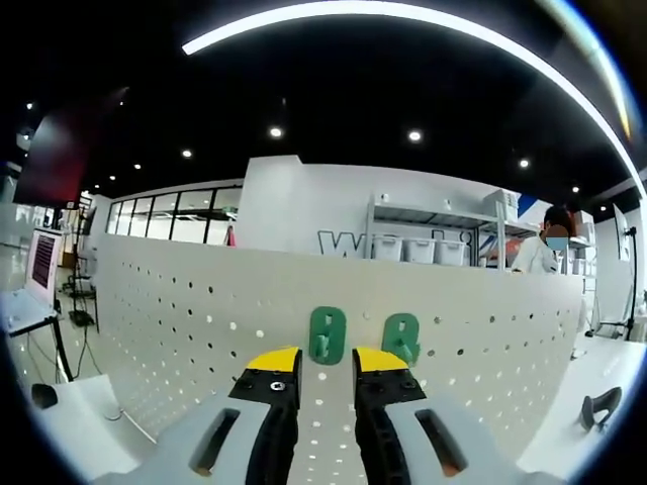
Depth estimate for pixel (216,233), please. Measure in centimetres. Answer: About 335.6cm from the camera.
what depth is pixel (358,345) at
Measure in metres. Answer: It's roughly 0.139m from the lens.
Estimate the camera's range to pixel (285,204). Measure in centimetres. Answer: Depth: 258.8cm.
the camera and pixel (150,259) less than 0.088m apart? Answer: No.
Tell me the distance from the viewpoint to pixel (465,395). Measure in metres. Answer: About 0.118m.
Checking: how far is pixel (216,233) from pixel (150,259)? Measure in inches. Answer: It comes to 142.6in.
